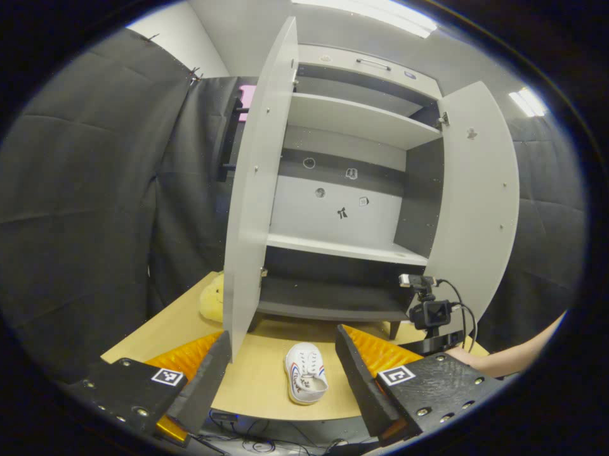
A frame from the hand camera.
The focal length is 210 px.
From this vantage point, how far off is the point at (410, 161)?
Roughly 63.4 cm.
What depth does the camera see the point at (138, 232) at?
That's 67.6 cm.
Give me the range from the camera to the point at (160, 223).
Close to 74.8 cm.
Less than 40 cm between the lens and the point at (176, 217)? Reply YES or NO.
NO.
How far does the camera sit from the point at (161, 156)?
67.4 cm.
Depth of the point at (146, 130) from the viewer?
Roughly 60.3 cm.
